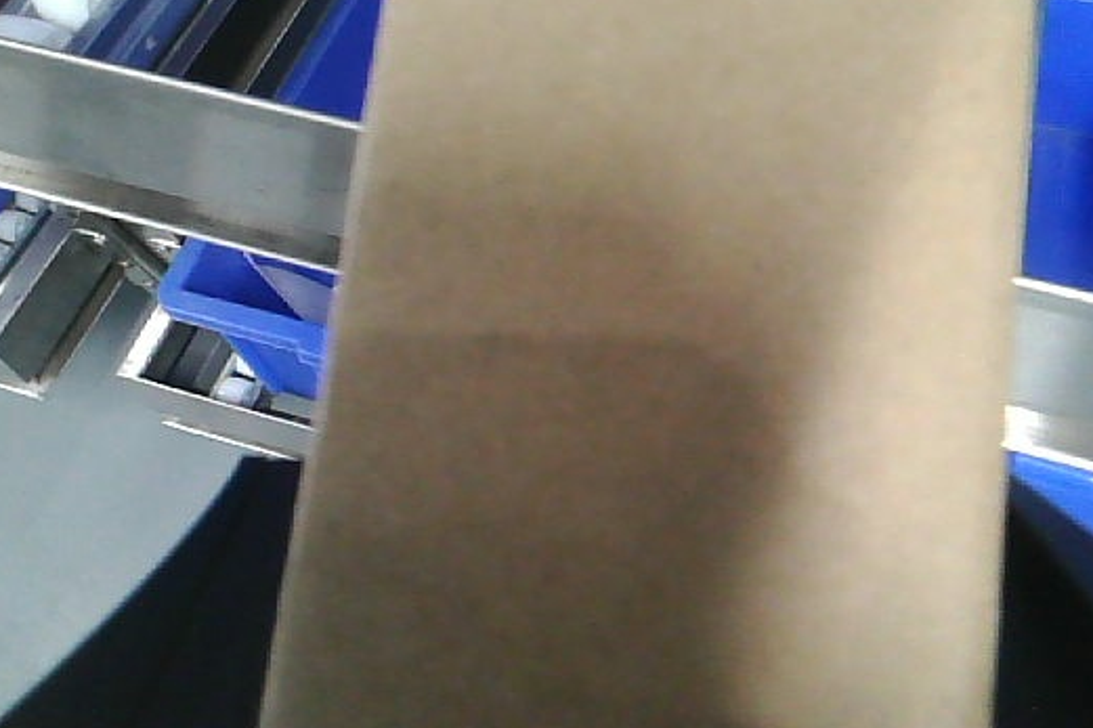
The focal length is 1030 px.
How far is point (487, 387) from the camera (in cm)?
7.7
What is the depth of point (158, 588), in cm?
8.2
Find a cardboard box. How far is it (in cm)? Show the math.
Location: (680, 273)
Edge pixels: (344, 252), (1009, 296)
Span in pixels = sqrt((1009 - 344)^2 + (296 - 252)^2) = 666 px
Real span: about 5.0 cm
Distance = focal length * real span / span in pixels = 1030 * 5.0 / 666 = 7.7 cm
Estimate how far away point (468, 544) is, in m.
0.08
